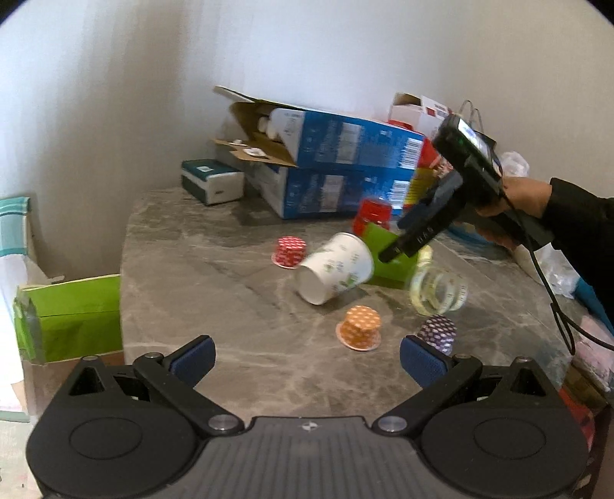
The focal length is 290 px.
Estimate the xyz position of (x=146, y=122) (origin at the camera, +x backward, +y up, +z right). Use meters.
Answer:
(-0.476, 0.317, -0.338)

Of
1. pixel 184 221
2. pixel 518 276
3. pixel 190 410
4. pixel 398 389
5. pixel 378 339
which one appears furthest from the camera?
pixel 518 276

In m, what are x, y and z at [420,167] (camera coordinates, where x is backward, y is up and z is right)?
(-0.620, 0.250, 0.273)

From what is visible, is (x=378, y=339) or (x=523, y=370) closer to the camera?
(x=523, y=370)

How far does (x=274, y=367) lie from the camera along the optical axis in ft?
0.817

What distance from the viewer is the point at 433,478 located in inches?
1.55

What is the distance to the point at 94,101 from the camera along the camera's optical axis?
1.260 ft

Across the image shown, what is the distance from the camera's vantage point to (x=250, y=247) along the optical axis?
0.414 m

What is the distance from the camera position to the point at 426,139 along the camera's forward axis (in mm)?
610

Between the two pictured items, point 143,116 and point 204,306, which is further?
point 143,116

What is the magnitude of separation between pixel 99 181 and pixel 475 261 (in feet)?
2.666

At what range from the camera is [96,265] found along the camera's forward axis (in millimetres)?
578

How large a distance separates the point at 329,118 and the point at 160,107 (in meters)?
0.364

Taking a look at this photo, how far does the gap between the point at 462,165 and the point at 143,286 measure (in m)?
0.364

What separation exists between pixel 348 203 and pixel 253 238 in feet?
0.699

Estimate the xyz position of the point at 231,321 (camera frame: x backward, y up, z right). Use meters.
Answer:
(-0.287, -0.052, -0.078)

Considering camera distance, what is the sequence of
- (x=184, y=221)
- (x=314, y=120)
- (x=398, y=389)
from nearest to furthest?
(x=398, y=389), (x=314, y=120), (x=184, y=221)

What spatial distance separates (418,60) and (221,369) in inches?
38.62

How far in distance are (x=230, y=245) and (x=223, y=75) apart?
0.406 meters

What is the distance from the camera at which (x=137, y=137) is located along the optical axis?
484 mm

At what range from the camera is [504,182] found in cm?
24.4

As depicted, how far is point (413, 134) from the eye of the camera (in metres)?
0.517

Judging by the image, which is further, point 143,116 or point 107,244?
point 107,244
